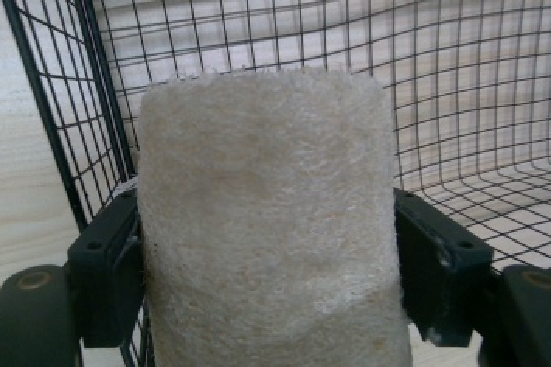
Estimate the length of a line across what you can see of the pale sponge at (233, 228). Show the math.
Physical span ≈ 5.6 cm
Edges: (144, 236), (394, 216)
Apparent span = √((394 - 144)² + (236 - 216)²) = 251 px
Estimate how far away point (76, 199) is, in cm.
7.2
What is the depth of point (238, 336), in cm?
6.7
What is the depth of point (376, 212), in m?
0.071
